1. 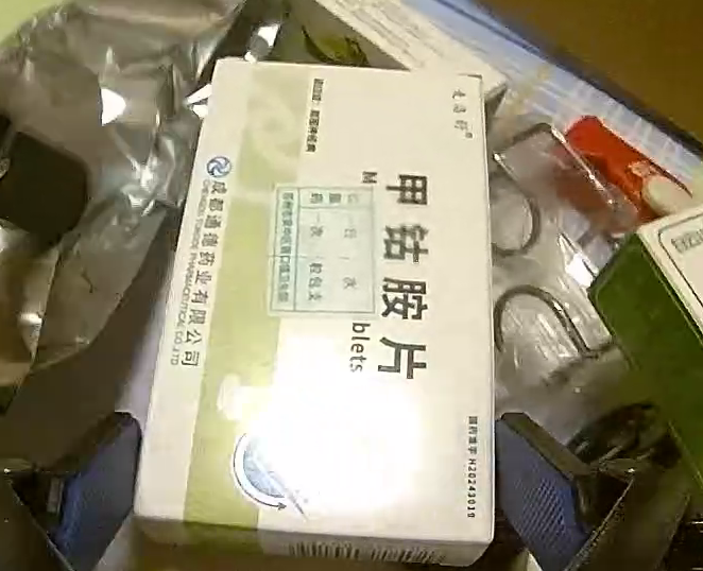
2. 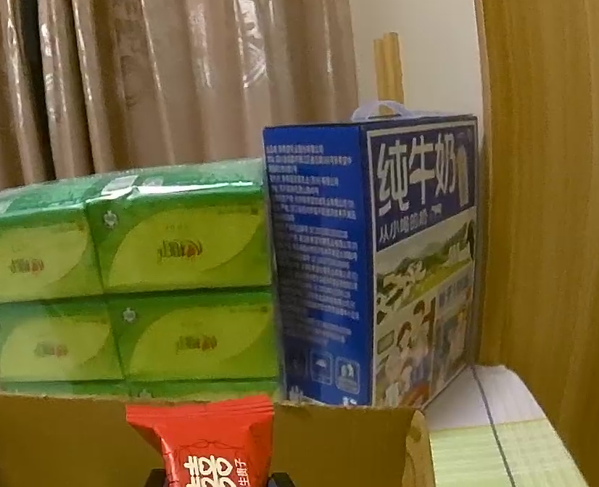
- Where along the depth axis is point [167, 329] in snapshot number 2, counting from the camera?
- About 0.428 metres.
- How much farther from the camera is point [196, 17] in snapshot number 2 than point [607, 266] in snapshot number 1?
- 1.094 metres.
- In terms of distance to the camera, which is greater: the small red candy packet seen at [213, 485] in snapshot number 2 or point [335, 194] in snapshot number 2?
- Point [335, 194] in snapshot number 2.
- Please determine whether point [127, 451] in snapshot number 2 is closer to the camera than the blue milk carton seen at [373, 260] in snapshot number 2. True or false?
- True.
